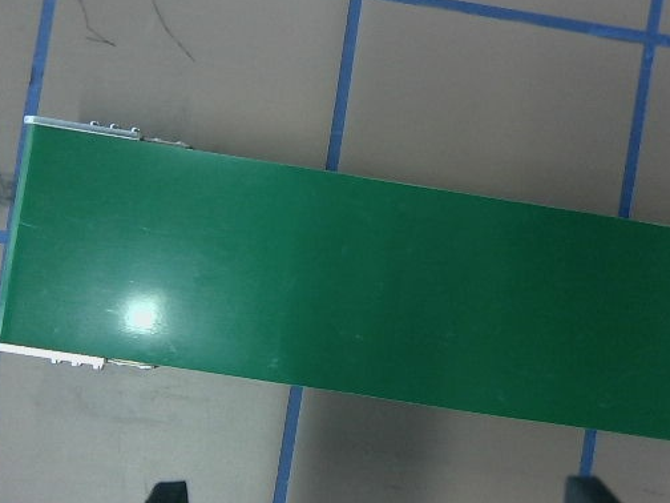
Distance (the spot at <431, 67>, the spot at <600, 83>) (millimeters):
140
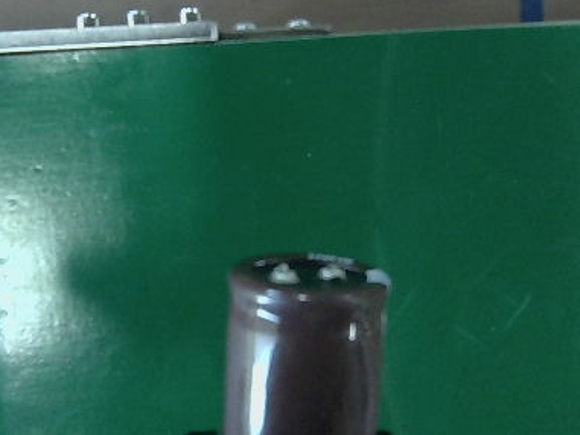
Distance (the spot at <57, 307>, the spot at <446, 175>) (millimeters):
121
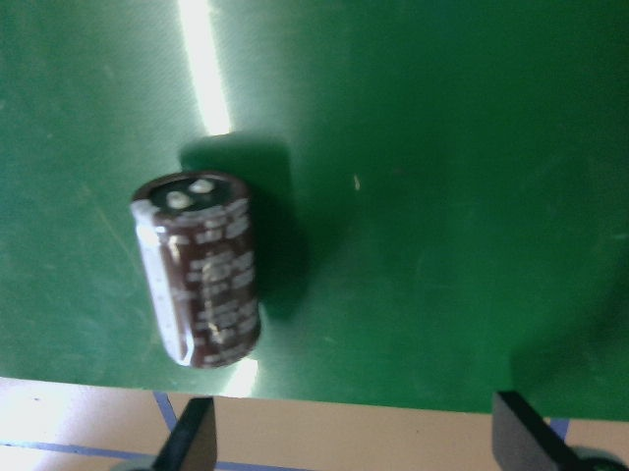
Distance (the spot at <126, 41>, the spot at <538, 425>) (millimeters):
147
